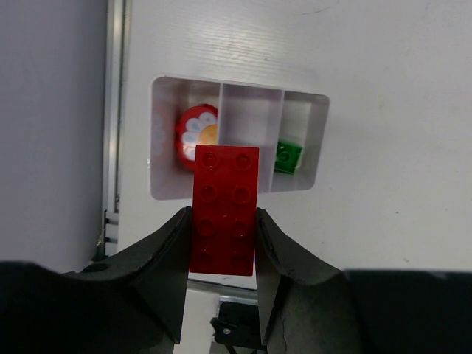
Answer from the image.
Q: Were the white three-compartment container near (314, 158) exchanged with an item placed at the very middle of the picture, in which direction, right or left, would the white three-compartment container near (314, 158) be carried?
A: left
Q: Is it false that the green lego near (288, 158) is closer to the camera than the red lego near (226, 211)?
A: yes
